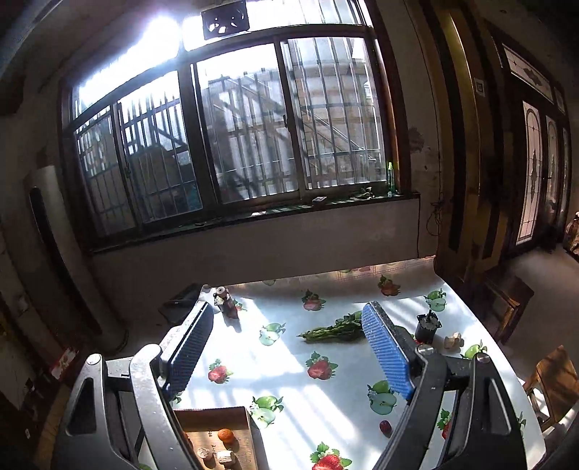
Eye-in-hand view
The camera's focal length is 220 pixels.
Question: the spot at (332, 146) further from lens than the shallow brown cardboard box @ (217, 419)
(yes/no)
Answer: yes

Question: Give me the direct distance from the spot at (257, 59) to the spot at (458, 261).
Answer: about 74.2 inches

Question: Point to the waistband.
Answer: not in the image

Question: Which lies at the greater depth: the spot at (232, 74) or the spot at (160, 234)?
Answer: the spot at (160, 234)

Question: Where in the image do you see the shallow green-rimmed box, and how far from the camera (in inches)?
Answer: not visible

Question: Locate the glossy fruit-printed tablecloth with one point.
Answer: (326, 398)

